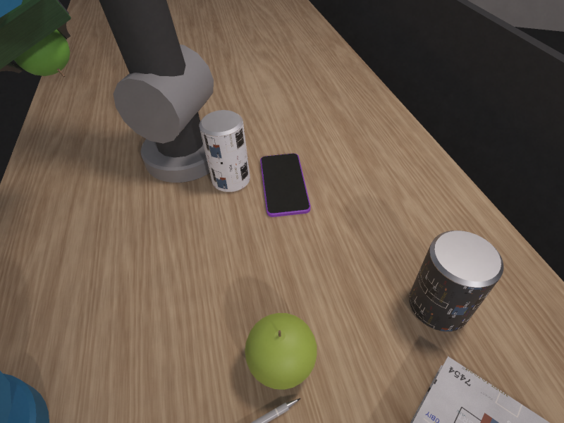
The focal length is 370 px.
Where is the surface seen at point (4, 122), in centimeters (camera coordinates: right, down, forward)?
(-153.2, -49.2, 204.1)

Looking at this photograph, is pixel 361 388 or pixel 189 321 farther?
pixel 189 321

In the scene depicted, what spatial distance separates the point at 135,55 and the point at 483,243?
0.501 meters

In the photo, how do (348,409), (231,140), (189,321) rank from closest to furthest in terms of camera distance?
(348,409) → (189,321) → (231,140)

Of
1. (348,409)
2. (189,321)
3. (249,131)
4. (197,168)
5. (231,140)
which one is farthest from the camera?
(249,131)

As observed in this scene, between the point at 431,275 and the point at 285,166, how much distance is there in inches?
13.12

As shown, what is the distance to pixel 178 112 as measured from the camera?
54.0cm

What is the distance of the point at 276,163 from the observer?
659 millimetres

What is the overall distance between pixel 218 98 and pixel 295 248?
1.490ft

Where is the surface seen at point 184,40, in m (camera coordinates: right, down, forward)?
(-0.277, -0.485, 1.049)

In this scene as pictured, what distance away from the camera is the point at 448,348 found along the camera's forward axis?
435 millimetres

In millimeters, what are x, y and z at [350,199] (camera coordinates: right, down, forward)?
(112, -20, 606)

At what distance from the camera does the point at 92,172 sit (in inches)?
26.43

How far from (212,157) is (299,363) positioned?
1.095ft

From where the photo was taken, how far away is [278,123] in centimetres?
75.9

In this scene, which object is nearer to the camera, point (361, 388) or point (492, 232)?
point (361, 388)

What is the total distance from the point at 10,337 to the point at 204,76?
17.81 inches

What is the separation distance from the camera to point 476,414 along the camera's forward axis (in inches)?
14.33

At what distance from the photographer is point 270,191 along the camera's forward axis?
612 millimetres

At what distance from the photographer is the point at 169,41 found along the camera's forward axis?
1.696 feet

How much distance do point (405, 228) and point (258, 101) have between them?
1.456ft

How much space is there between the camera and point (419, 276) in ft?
1.430

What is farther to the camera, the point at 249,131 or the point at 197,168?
the point at 249,131
